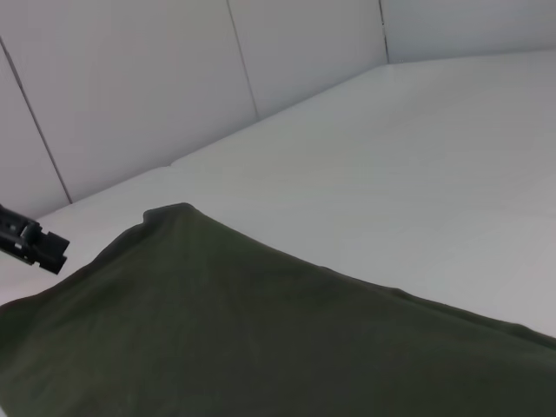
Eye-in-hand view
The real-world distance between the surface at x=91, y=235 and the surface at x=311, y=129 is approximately 15.1 in.
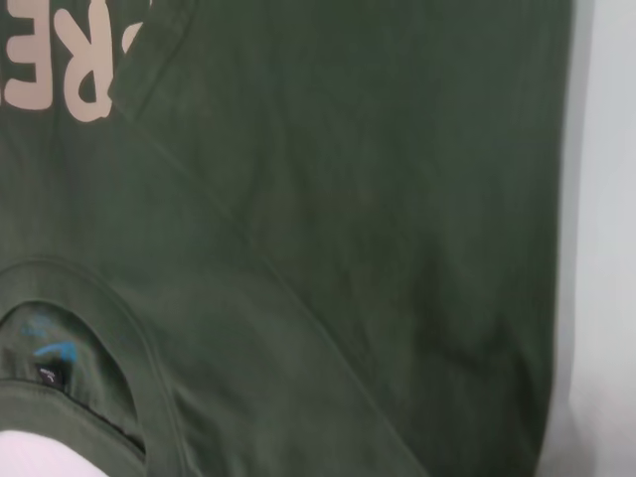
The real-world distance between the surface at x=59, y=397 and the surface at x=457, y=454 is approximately 8.2 in.
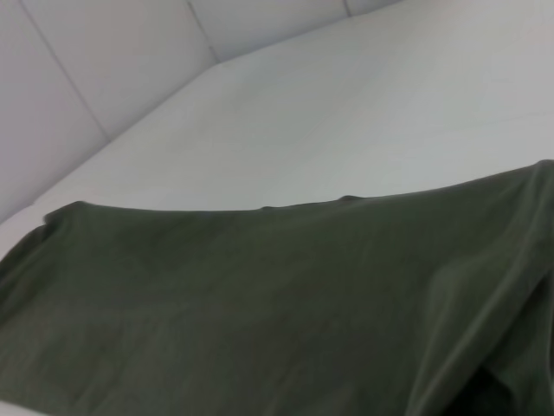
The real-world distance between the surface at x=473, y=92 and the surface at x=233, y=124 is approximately 14.9 in.
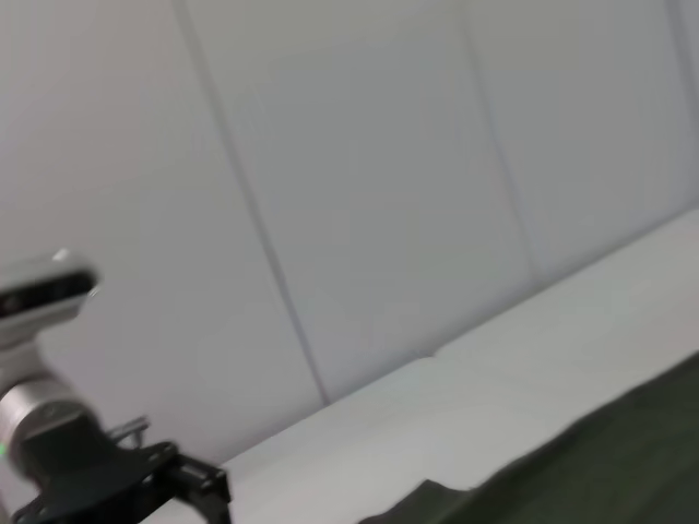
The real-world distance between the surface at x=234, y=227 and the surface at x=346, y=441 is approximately 11.7 in.
